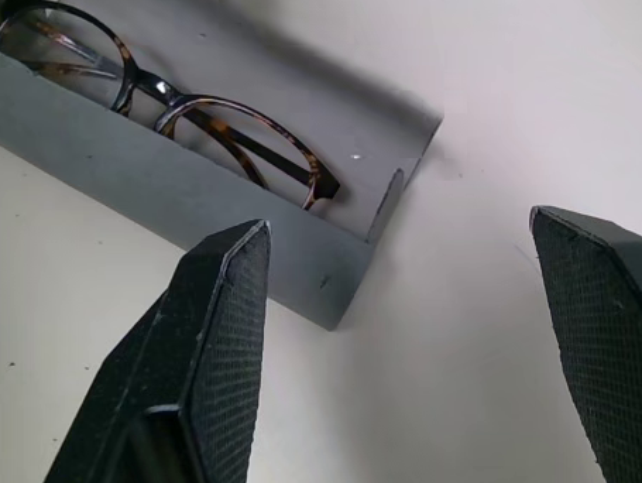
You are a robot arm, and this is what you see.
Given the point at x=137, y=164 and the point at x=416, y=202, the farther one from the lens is the point at x=416, y=202.
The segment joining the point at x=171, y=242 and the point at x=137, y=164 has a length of 2.7cm.
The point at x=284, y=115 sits 21.0cm from the camera.
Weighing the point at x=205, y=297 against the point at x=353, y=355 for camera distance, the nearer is the point at x=205, y=297.
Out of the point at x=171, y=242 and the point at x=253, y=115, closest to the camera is the point at x=171, y=242.
